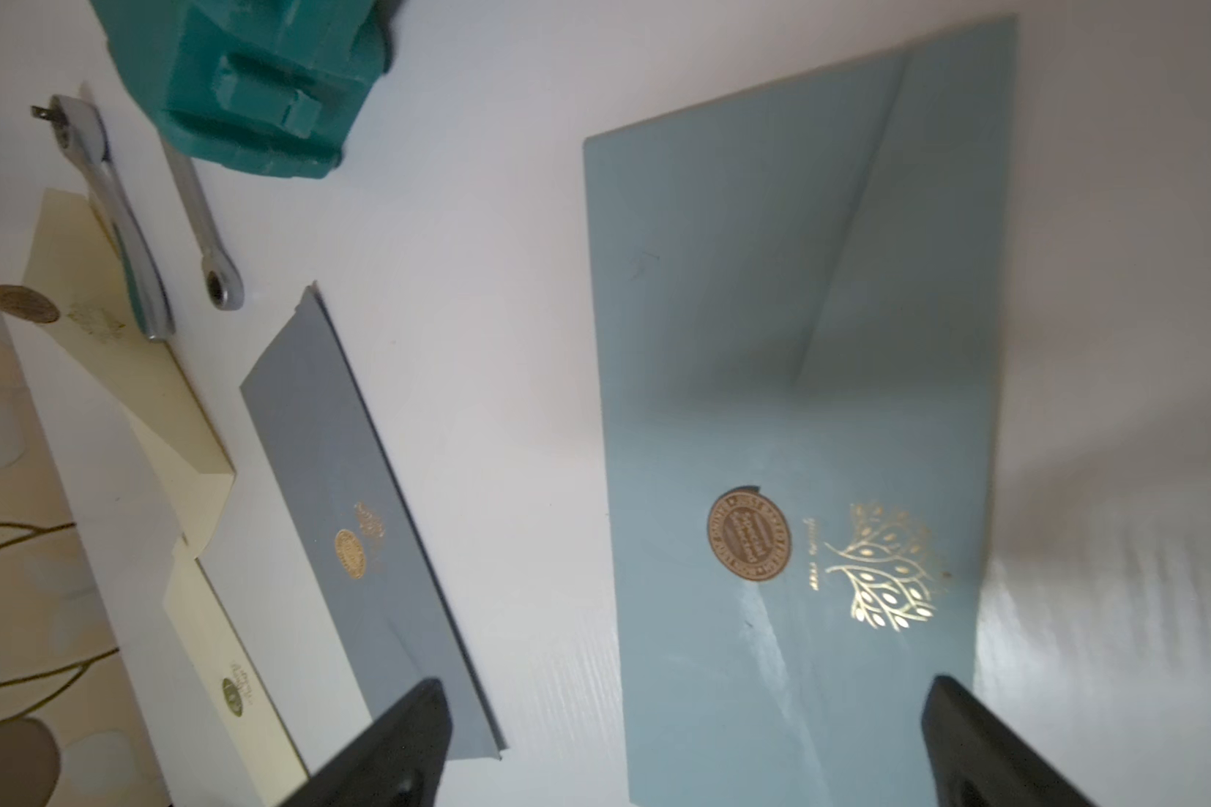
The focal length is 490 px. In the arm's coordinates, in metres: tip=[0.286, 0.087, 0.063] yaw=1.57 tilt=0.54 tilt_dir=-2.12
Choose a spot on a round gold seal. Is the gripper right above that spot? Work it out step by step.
Round gold seal: at (749, 535)
Going straight down, the gripper lands at: (772, 579)
Error right in the picture ≈ -0.007 m
Error up in the picture ≈ 0.011 m
Picture right, in the arm's axes = (cos(yaw), sin(yaw)) = (cos(1.57), sin(1.57)) = (0.001, 1.000)
Picture up, in the arm's axes = (-sin(yaw), cos(yaw)) = (-1.000, 0.001)
Move = error right * picture right + error up * picture up = -0.007 * (0.001, 1.000) + 0.011 * (-1.000, 0.001) = (-0.011, -0.007) m
New position = tip + move = (0.286, 0.087) + (-0.011, -0.007) = (0.275, 0.080) m
Distance to move = sqrt((-0.011)^2 + (-0.007)^2) = 0.013 m
Lined up (within 0.02 m)? 0.013 < 0.02, so yes
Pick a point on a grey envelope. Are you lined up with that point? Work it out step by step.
Grey envelope: at (304, 404)
Going straight down, the gripper lands at: (772, 579)
Error right in the picture ≈ -0.250 m
Error up in the picture ≈ 0.031 m
Picture right, in the arm's axes = (cos(yaw), sin(yaw)) = (cos(1.57), sin(1.57)) = (0.001, 1.000)
Picture up, in the arm's axes = (-sin(yaw), cos(yaw)) = (-1.000, 0.001)
Move = error right * picture right + error up * picture up = -0.250 * (0.001, 1.000) + 0.031 * (-1.000, 0.001) = (-0.031, -0.250) m
New position = tip + move = (0.286, 0.087) + (-0.031, -0.250) = (0.255, -0.163) m
Distance to move = sqrt((-0.031)^2 + (-0.250)^2) = 0.252 m
Lined up (within 0.02 m)? 0.252 >= 0.02, so no
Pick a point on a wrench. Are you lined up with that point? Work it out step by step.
Wrench: at (222, 276)
Going straight down, the gripper lands at: (772, 579)
Error right in the picture ≈ -0.301 m
Error up in the picture ≈ 0.091 m
Picture right, in the arm's axes = (cos(yaw), sin(yaw)) = (cos(1.57), sin(1.57)) = (0.001, 1.000)
Picture up, in the arm's axes = (-sin(yaw), cos(yaw)) = (-1.000, 0.001)
Move = error right * picture right + error up * picture up = -0.301 * (0.001, 1.000) + 0.091 * (-1.000, 0.001) = (-0.091, -0.301) m
New position = tip + move = (0.286, 0.087) + (-0.091, -0.301) = (0.195, -0.214) m
Distance to move = sqrt((-0.091)^2 + (-0.301)^2) = 0.314 m
Lined up (within 0.02 m)? 0.314 >= 0.02, so no
